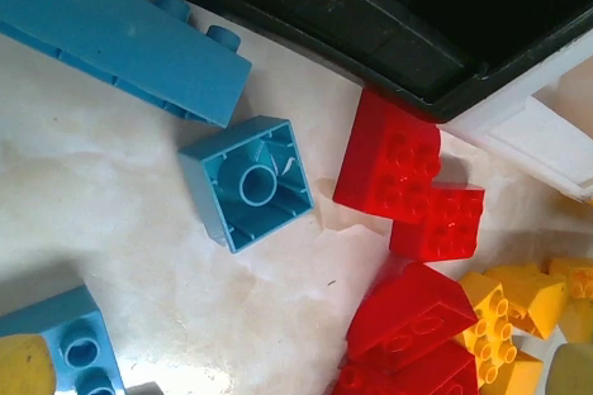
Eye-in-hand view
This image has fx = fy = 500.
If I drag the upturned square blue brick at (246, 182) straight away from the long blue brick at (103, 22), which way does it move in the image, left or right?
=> Right
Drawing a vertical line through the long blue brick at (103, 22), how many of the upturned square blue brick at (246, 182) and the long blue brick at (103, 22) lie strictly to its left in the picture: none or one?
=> None
